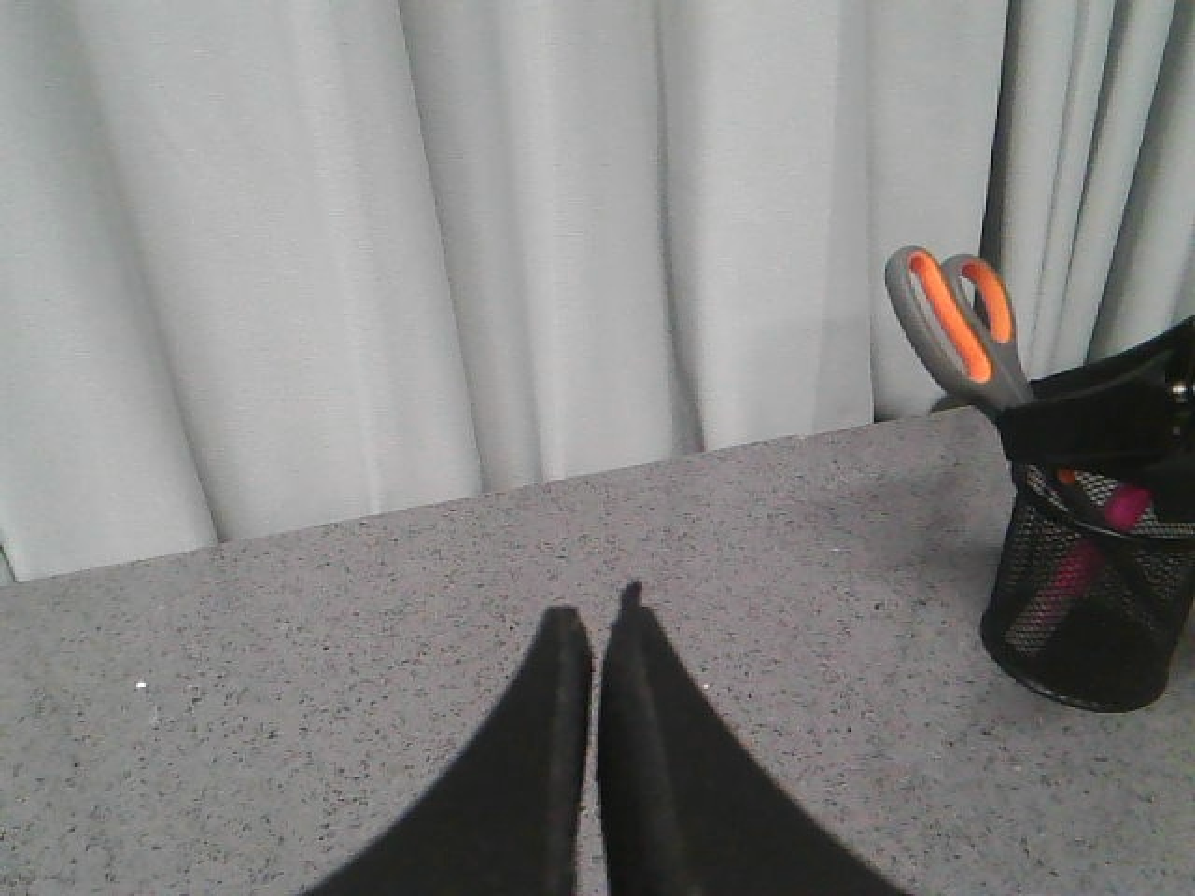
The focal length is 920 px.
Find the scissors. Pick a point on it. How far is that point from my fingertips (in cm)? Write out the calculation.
Where the fingertips would meet: at (595, 672), depth ≈ 11.6 cm
Scissors: at (968, 353), depth ≈ 37.5 cm
Forward = object depth − fingertip depth = 37.5 − 11.6 = 25.9 cm
Right of the fingertips ≈ 15.0 cm
Down from the fingertips ≈ -5.6 cm
Total distance = √(forward² + right² + down²) = √(25.9² + 15.0² + (-5.6)²) = 30.4 cm
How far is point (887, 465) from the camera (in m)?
0.600
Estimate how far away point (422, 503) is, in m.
0.568
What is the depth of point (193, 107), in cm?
46.7
